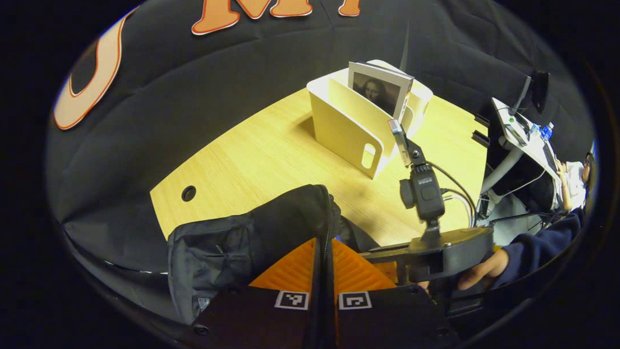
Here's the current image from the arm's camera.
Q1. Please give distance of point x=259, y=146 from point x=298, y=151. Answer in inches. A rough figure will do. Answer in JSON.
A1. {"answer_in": 5}

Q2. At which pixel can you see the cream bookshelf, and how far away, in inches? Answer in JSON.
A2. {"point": [348, 126], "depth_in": 14}

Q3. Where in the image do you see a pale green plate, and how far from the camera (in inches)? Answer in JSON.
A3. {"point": null, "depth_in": null}

